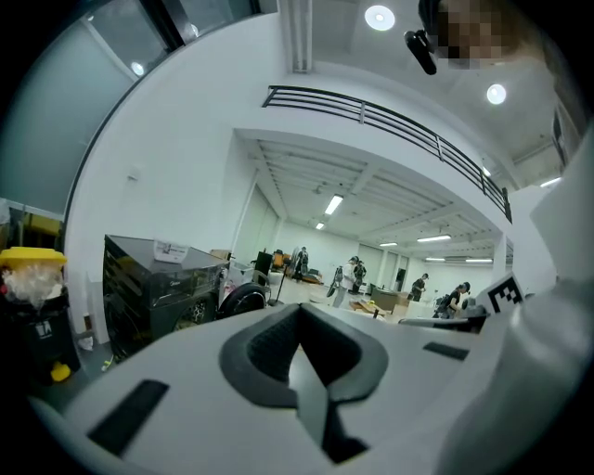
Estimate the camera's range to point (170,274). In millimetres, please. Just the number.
381
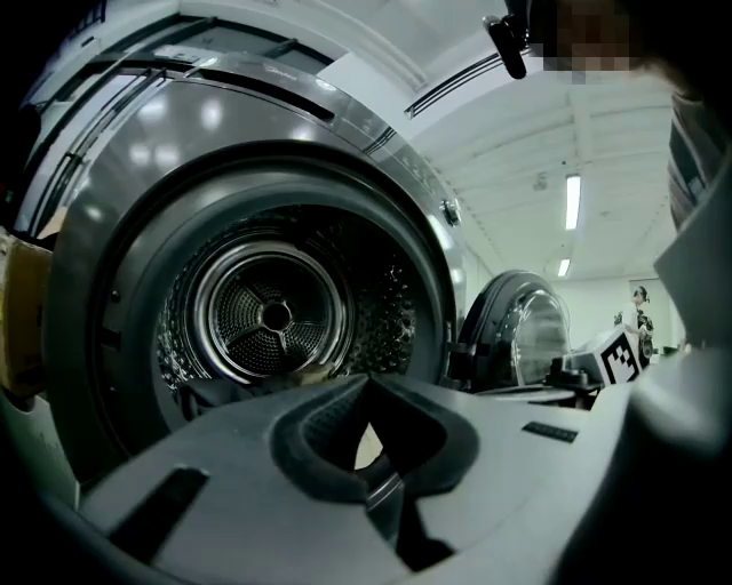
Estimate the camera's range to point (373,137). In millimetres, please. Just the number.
187
